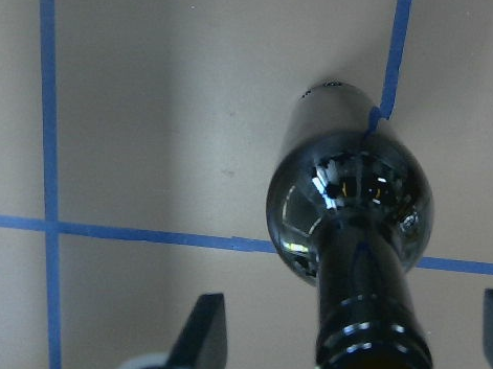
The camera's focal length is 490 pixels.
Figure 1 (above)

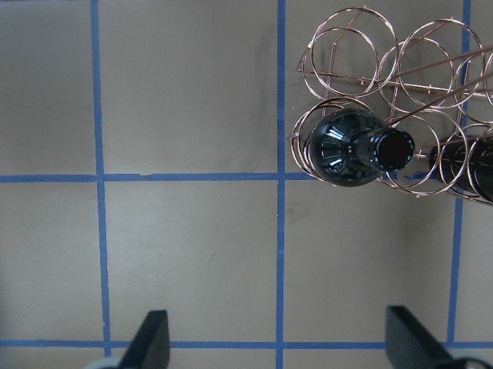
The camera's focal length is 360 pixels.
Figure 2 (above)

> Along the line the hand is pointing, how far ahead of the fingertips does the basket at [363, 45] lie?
32.9 cm.
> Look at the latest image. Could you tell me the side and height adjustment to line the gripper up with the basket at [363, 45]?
The move is 13.6 cm to the right and 20.3 cm up.
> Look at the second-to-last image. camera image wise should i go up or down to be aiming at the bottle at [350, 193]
That's a move up.
